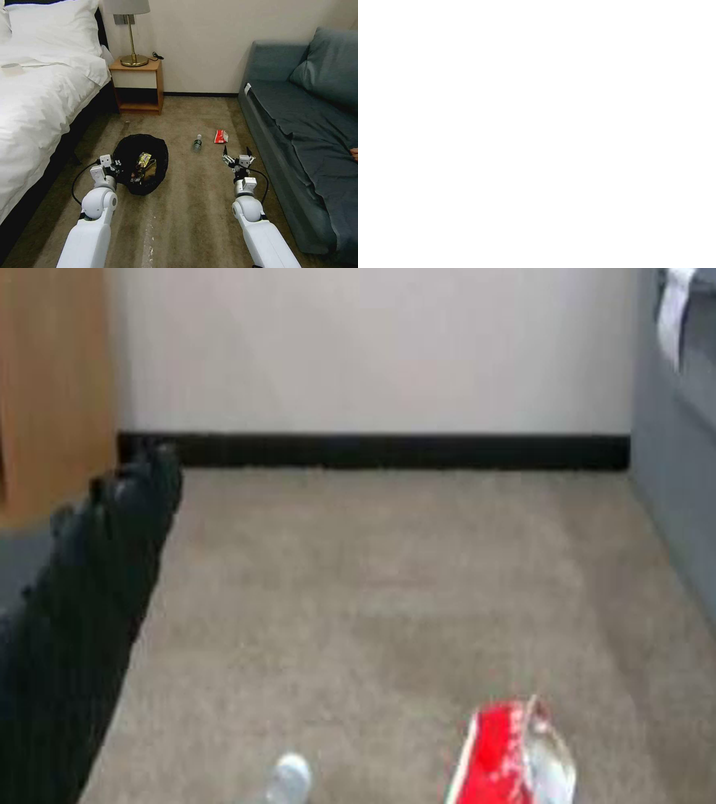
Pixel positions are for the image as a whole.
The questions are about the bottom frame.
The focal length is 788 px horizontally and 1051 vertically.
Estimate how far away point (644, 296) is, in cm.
123.1
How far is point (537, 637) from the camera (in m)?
0.900
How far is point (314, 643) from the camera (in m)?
0.875
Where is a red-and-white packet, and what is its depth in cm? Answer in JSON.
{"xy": [509, 780], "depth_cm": 66.7}
